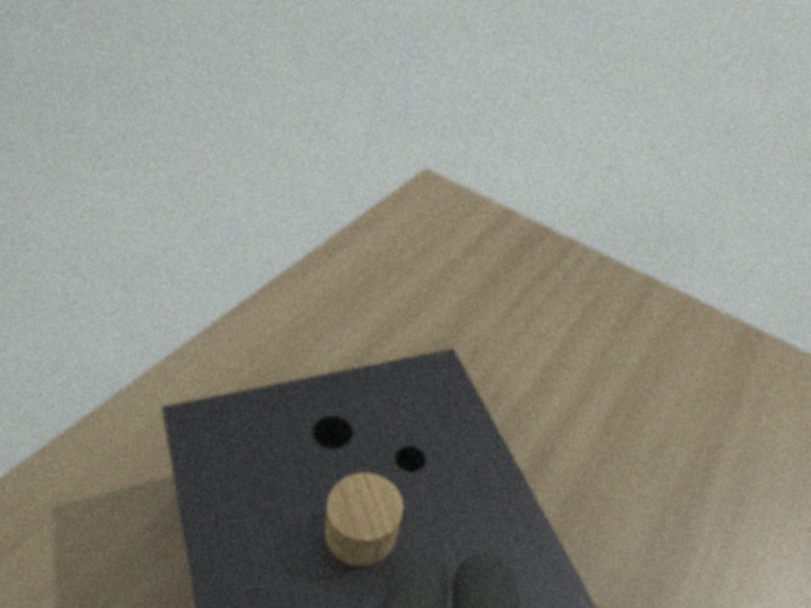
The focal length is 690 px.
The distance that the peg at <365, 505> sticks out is 1.1 cm.
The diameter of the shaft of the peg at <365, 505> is 1.5 cm.
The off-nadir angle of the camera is 47°.
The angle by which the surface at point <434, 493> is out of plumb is 90°.
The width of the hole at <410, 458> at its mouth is 0.8 cm.
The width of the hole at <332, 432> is 1.0 cm.
